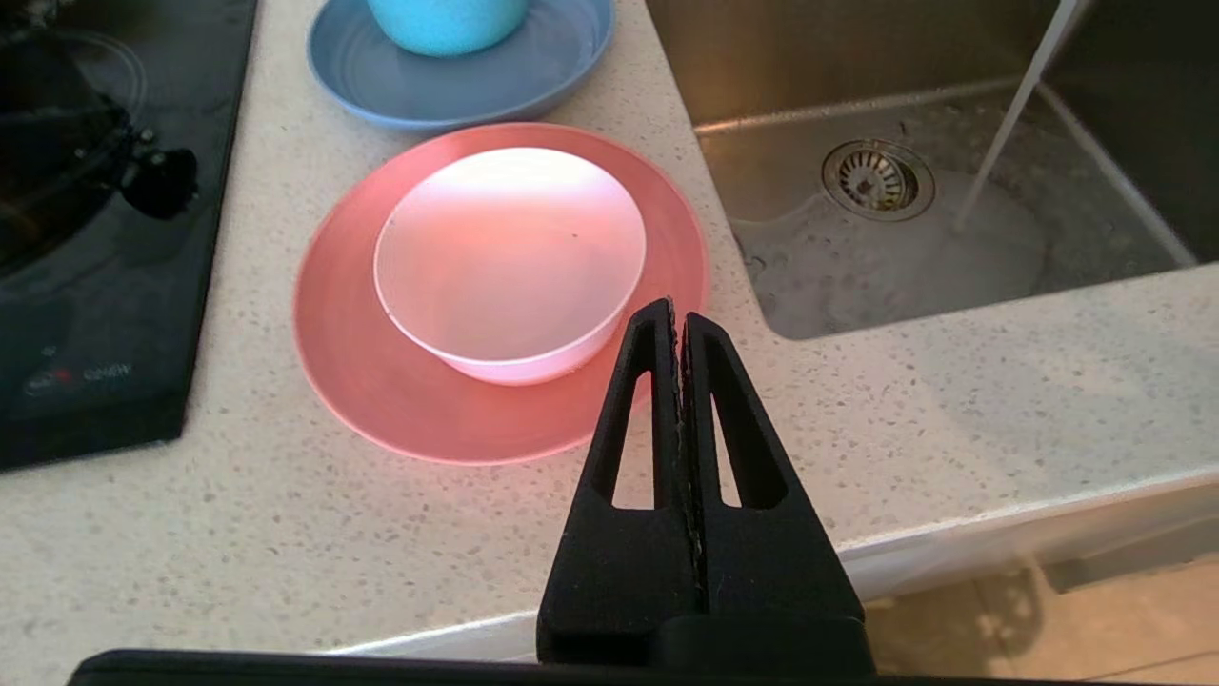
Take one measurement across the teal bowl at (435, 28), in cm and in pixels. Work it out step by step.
Physical size ~ 8.4 cm
Endpoints: (382, 28), (514, 28)
Apparent size = 514 - 382 = 132 px
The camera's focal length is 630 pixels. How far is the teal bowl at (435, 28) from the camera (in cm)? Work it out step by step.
Distance from the camera = focal length * physical size / apparent size = 630 * 8.4 / 132 = 40.1 cm
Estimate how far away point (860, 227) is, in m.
0.640
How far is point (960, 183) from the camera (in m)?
0.663
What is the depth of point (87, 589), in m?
0.276
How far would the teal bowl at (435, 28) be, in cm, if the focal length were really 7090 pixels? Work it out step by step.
Distance from the camera = focal length * physical size / apparent size = 7090 * 8.4 / 132 = 451.2 cm
